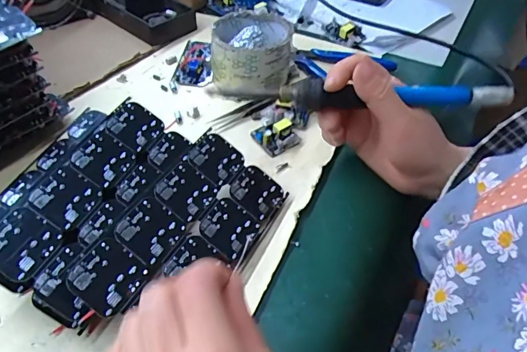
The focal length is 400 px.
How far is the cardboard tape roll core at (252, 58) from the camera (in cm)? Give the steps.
Edges: (210, 53), (292, 53)
True size ≈ 8.4 cm
Apparent size = 292 - 210 = 82 px
Distance = focal length × true size / apparent size = 400 × 8.4 / 82 = 41.0 cm
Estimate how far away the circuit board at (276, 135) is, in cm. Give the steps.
Edges: (256, 143), (293, 124)
True size ≈ 3.8 cm
Apparent size = √((293 - 256)² + (143 - 124)²) = 42 px
Distance = focal length × true size / apparent size = 400 × 3.8 / 42 = 36.2 cm
